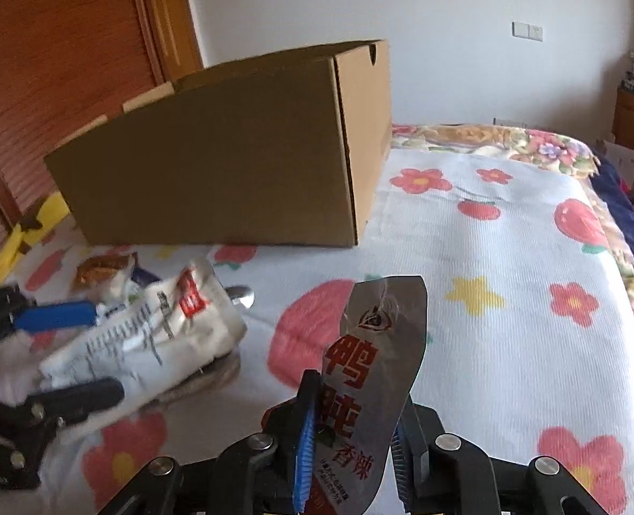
Looking at this photo, would you say the bed at (521, 271) is nearer to the camera than the silver-and-red snack pouch at (371, 384)? Write 1 for yes and 0 for no. 0
Which is further into the scene, pixel (380, 71) or pixel (476, 91)? Reply in plain English. Of pixel (380, 71) and pixel (476, 91), the one sitting further away is pixel (476, 91).
Give the depth of pixel (434, 334) relative to the camera. No need to be exact. Reply in plain English. From the lens, pixel (434, 334) is about 6 inches away.
How far does the camera sit from pixel (313, 146)? No need to be exact. Reply in plain English. The camera depth at pixel (313, 146) is 7 inches.
depth of pixel (336, 493)
No need to be exact. Reply in plain English. Looking through the camera, pixel (336, 493) is about 3 inches away.
Pixel (239, 463): more than 1.2 inches from the lens or not? Write 1 for yes and 0 for no. 1
How far would I have to move to get from the silver-and-red snack pouch at (371, 384) to pixel (313, 146) in a straight line? No need to be exact. Reply in plain English. In the real scene, the silver-and-red snack pouch at (371, 384) and pixel (313, 146) are separated by 5 inches, point to point.
